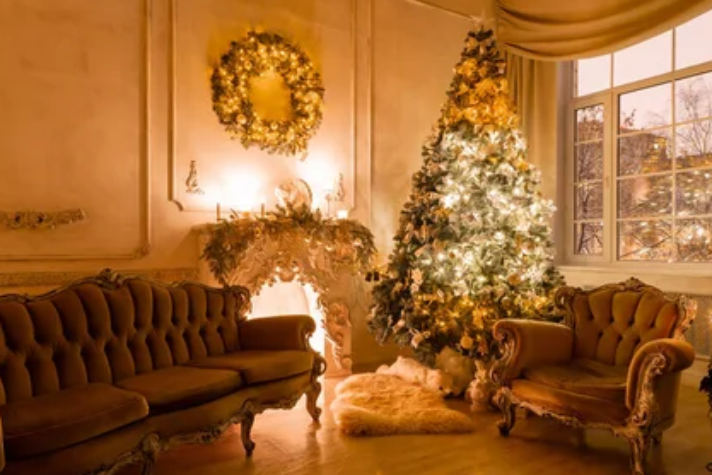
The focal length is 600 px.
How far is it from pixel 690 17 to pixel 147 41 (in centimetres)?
427

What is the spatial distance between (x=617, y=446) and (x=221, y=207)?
3.47 metres

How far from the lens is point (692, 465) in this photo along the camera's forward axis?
313cm

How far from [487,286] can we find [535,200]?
0.85 metres

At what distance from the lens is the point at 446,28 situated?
6650mm

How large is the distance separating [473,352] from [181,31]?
3.43 metres

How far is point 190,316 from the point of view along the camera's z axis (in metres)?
3.76

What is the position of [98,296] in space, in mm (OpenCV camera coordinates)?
(-1418, 326, 3301)

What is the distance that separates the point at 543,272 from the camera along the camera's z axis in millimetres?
4919

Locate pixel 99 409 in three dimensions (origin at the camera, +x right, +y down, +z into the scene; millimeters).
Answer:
(-1099, 737, 2546)

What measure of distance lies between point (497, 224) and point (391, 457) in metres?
2.26

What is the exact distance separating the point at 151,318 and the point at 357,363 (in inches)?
103

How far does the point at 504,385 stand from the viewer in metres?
3.64

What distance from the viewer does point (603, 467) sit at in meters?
3.11

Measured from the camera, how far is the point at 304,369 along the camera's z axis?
3.70 meters

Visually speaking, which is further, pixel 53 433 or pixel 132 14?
pixel 132 14

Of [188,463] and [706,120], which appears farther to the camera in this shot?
[706,120]

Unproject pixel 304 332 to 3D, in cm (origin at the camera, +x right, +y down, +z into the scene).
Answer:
(-33, 62, 388)

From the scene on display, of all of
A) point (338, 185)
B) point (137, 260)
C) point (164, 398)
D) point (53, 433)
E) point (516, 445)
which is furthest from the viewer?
point (338, 185)

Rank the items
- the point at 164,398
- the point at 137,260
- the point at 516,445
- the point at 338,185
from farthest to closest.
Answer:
the point at 338,185 → the point at 137,260 → the point at 516,445 → the point at 164,398

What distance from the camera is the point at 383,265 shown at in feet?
18.9

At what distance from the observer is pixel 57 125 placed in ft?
14.4

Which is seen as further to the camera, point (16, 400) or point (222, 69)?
point (222, 69)
